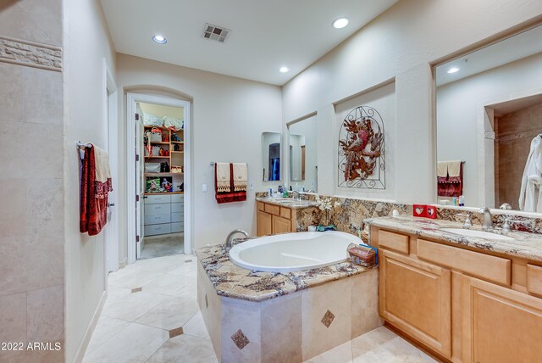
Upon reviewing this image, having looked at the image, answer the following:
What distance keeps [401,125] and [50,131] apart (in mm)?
2669

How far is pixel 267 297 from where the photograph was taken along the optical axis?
1398 millimetres

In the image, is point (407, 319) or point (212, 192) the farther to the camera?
point (212, 192)

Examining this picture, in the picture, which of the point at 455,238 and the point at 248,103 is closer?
the point at 455,238

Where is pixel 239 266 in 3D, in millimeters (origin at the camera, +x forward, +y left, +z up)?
(1832, 253, -677)

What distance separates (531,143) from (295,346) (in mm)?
2108

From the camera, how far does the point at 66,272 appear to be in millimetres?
1278

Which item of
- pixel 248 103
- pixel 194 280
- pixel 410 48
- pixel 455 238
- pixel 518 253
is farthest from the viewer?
pixel 248 103

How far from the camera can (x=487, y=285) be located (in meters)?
1.27

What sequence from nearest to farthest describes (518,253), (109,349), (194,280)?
(518,253), (109,349), (194,280)

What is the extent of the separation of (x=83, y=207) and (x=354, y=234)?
259cm

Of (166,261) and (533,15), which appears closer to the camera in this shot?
(533,15)

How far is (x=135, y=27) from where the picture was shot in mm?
2656

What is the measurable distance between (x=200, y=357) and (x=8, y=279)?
119cm

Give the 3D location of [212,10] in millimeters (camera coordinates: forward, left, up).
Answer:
(2398, 613, 1778)

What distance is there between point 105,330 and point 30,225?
1208 millimetres

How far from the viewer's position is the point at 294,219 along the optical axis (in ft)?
9.99

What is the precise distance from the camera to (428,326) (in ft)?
5.07

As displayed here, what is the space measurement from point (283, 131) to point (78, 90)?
3.20 meters

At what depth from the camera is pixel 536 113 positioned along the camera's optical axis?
1.53 m

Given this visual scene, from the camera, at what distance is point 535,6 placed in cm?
147

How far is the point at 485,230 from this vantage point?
1.61 meters

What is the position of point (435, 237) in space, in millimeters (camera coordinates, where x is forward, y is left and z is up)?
(1484, -1062, -358)
